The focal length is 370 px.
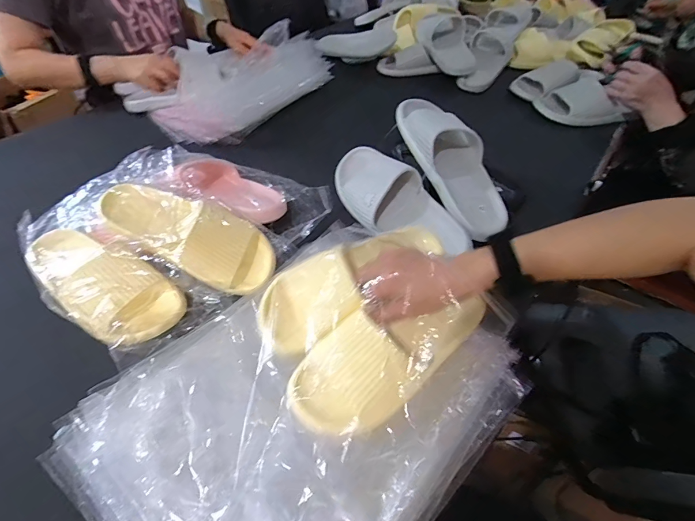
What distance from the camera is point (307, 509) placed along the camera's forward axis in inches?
13.41

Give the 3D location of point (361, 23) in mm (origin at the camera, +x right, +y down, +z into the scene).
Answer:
(53, -920, 1453)

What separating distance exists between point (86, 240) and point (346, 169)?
42.0 centimetres

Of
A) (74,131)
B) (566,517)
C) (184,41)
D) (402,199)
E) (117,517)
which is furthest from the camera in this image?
(184,41)

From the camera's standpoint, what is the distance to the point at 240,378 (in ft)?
1.339

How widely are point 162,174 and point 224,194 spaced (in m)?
0.089

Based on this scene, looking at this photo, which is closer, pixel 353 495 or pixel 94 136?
pixel 353 495

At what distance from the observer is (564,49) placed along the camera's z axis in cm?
119.4

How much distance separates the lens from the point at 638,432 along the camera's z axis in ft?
2.173

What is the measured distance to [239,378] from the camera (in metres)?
0.408

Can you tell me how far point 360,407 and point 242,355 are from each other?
149mm

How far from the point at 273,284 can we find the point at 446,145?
392 mm

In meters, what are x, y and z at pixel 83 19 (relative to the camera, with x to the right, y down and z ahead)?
(-0.630, -0.575, 0.887)

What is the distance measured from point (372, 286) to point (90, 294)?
13.32 inches

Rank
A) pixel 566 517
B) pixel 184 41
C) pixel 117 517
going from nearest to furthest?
pixel 117 517
pixel 566 517
pixel 184 41

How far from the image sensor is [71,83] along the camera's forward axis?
0.836 meters

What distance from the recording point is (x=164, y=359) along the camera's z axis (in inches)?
16.00

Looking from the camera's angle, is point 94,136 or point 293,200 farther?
point 94,136

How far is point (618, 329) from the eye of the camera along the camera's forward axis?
2.828ft

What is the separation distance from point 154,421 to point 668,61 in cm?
143.1

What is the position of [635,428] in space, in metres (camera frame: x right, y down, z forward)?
(0.517, 0.302, 0.667)

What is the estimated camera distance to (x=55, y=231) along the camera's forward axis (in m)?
0.518
